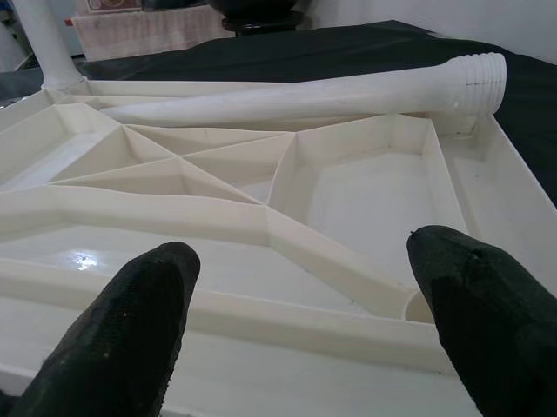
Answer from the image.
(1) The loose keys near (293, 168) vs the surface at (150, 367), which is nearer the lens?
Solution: No loose keys visible.
(2) Say how far the loose leg near (296, 93) is from the surface at (534, 136). Use millimeters. Number only.
Solution: 194
(3) Does the surface at (115, 117) appear deeper in the image than the surface at (154, 23)?
Solution: No.
